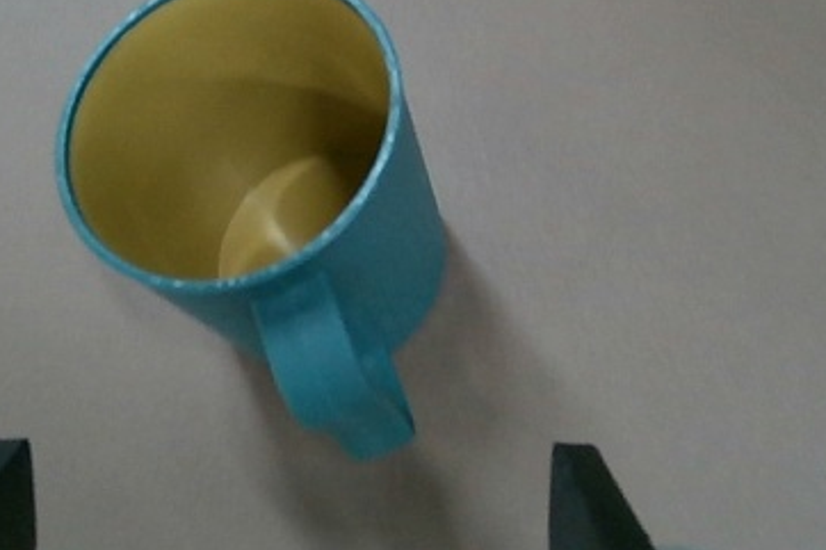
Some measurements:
How far is the cup beyond where the jaws currently end, along the gripper axis (cm)? Digits only.

11.9

which way to nudge the arm for the cup, left or right

left

I'm the arm. In my wrist camera, how far is the cup above or below where I'm pointing (cm)? Digits only. Use signs: + is up.

5.0

